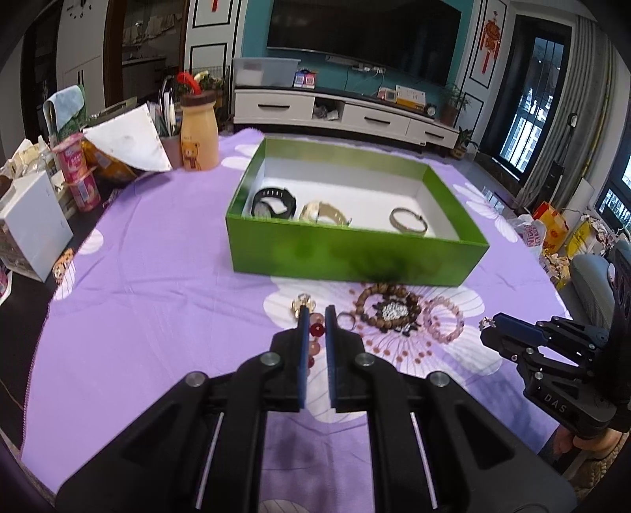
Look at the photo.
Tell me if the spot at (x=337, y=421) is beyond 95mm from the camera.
Yes
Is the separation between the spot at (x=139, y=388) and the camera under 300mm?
Yes
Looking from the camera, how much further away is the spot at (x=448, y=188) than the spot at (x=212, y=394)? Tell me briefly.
Looks like 245mm.
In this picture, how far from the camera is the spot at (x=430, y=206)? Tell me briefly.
Close to 356mm.
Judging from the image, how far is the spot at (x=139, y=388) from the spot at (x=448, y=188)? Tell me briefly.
My estimate is 430mm.
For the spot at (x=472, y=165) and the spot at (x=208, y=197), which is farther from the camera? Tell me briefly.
That's the spot at (x=472, y=165).
